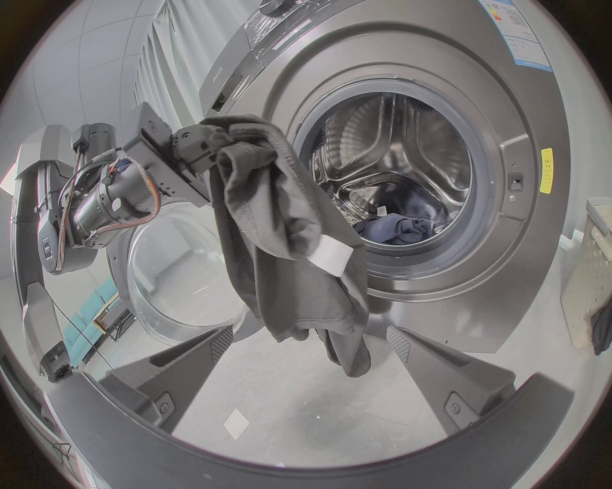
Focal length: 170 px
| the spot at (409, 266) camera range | 272 millimetres. |
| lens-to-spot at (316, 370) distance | 470 millimetres. |
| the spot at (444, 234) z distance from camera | 256 millimetres. |
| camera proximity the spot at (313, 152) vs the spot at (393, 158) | The spot at (313, 152). |
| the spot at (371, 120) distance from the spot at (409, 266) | 413 millimetres. |
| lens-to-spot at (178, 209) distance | 265 millimetres. |
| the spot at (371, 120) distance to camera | 386 millimetres. |
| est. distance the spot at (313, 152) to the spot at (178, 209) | 289 millimetres. |
